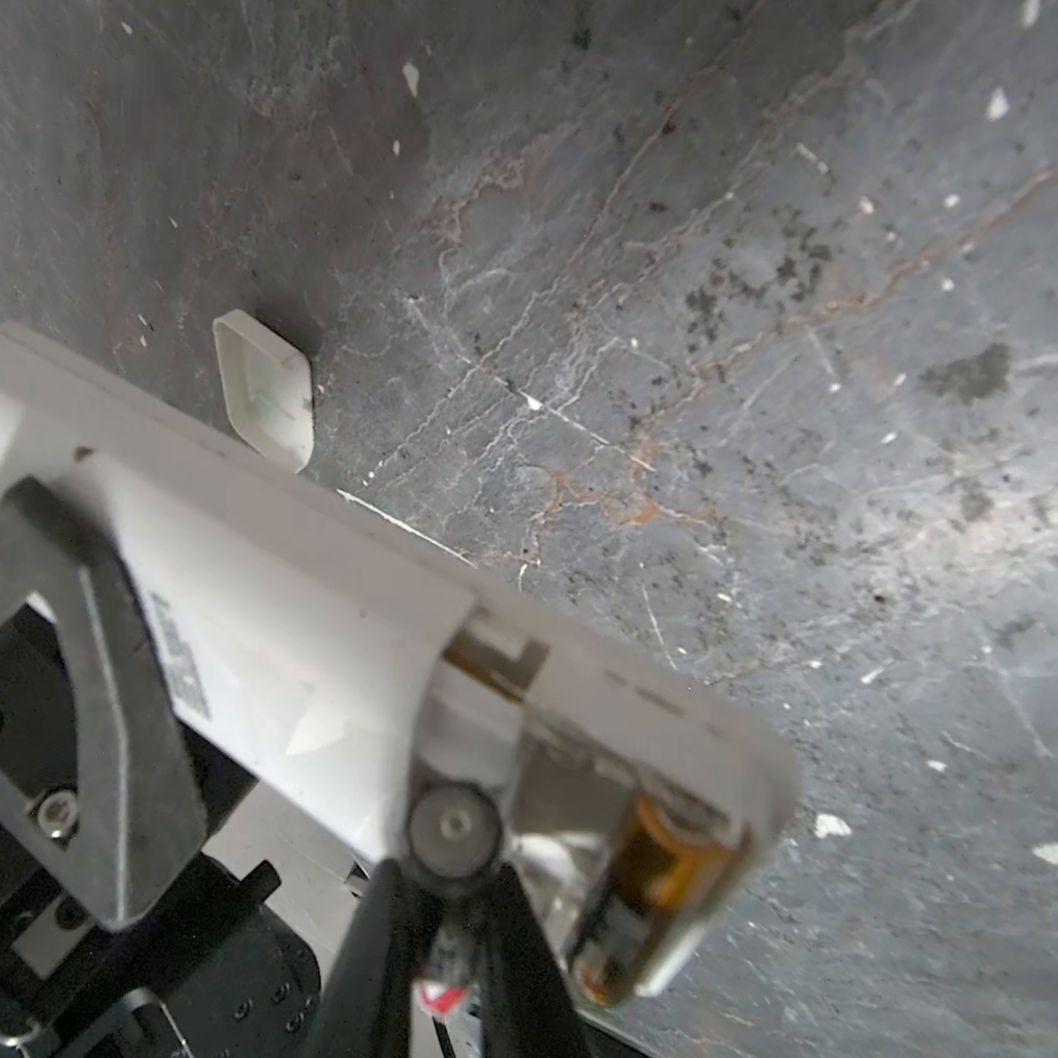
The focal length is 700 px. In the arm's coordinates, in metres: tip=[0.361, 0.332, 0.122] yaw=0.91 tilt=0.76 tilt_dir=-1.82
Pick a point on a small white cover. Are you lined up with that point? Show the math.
Small white cover: pixel (267, 395)
Spot straight below the gripper: (763, 470)
Offset right in the image ≈ -0.174 m
Offset up in the image ≈ -0.056 m (as if seen from straight overhead; perspective puts the point's pixel above the landing spot)
Image right, in the arm's axes = (cos(yaw), sin(yaw)) = (cos(0.91), sin(0.91)) = (0.614, 0.790)
Image up, in the arm's axes = (-sin(yaw), cos(yaw)) = (-0.790, 0.614)
Move = offset right · image right + offset up · image up = -0.174 · (0.614, 0.790) + (-0.056) · (-0.790, 0.614) = (-0.063, -0.172) m
Target = tip + move = (0.361, 0.332) + (-0.063, -0.172) = (0.298, 0.160) m
Length of the move = √((-0.063)² + (-0.172)²) = 0.183 m
Lined up (within 0.02 m)? 0.183 ≥ 0.02, so no
